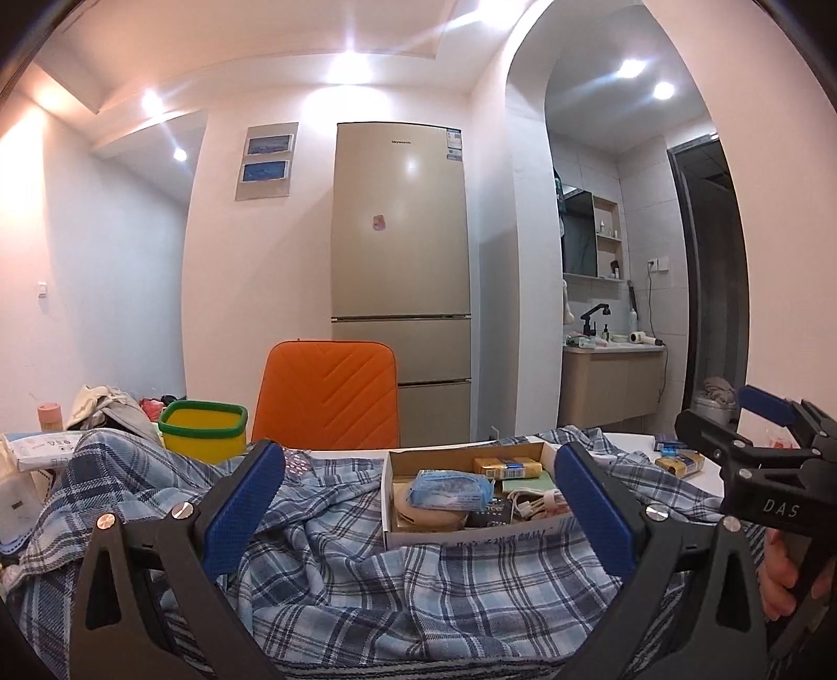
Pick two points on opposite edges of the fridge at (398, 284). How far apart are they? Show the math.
Physical size ≈ 51.5 cm
Endpoints: (332, 285), (469, 283)
Size in pixels = sqrt((469 - 332)^2 + (285 - 283)^2) = 137 px
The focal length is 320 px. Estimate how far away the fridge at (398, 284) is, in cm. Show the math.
Distance = focal length * physical size / size in pixels = 320 * 51.5 / 137 = 120.3 cm
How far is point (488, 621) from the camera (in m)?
0.175
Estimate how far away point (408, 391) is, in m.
1.199
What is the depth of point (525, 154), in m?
1.281
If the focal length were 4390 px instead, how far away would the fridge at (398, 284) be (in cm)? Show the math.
Distance = focal length * physical size / size in pixels = 4390 * 51.5 / 137 = 1650.3 cm
